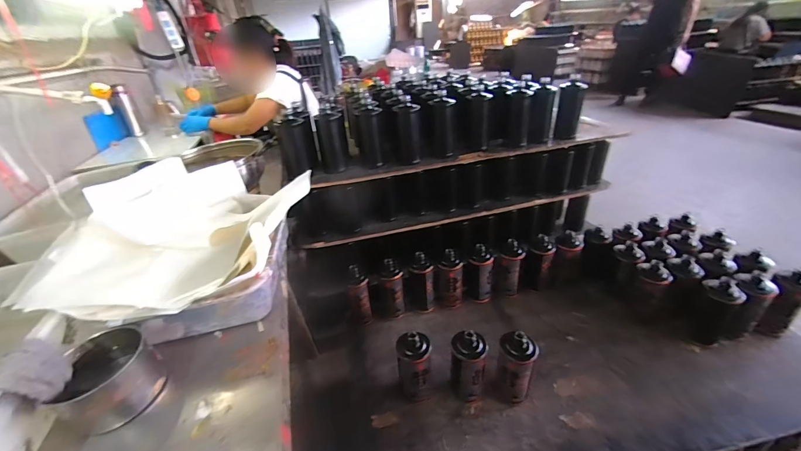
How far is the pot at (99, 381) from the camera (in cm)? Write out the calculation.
Opposite edges: (61, 420), (148, 344)
Physical span ~ 18.6 cm
Apparent span = sqrt((148 - 61)**2 + (420 - 344)**2) = 116 px
Focal length ~ 340 px
Depth = focal length * physical span / apparent span = 340 * 18.6 / 116 = 54.5 cm
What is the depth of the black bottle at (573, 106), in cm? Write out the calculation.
Opposite edges: (576, 79), (560, 140)
Physical span ~ 21.4 cm
Apparent span = sqrt((576 - 560)**2 + (140 - 79)**2) = 63 px
Depth = focal length * physical span / apparent span = 340 * 21.4 / 63 = 115.5 cm
